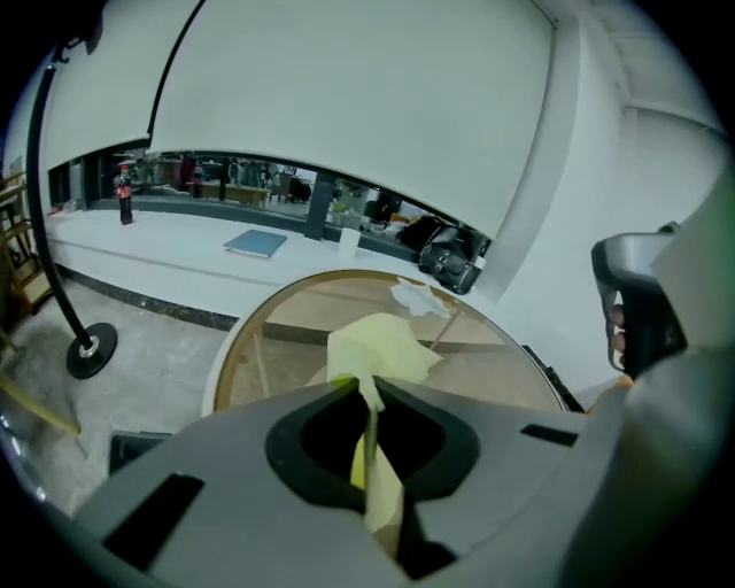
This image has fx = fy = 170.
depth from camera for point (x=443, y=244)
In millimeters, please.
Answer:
It's about 754 mm away.
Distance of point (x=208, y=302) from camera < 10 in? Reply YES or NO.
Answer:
NO
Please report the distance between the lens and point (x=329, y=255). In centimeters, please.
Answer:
I'd estimate 62.6 cm.
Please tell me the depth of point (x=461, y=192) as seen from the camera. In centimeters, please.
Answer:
64.9 cm or so.
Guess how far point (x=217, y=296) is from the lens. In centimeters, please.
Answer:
Roughly 52.2 cm from the viewpoint.
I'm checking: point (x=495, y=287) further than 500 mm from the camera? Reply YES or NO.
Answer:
YES
